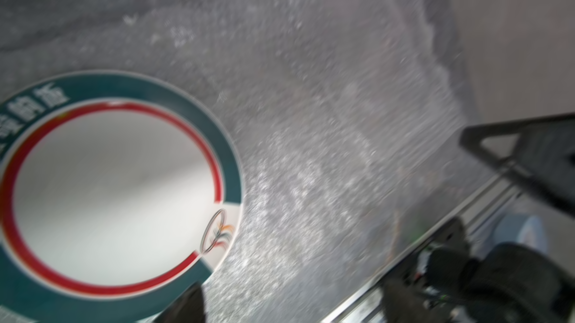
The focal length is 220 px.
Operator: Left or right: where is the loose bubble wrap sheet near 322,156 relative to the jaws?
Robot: right
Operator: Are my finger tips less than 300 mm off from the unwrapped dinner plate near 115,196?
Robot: yes
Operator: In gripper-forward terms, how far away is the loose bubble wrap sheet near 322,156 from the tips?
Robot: 204 mm
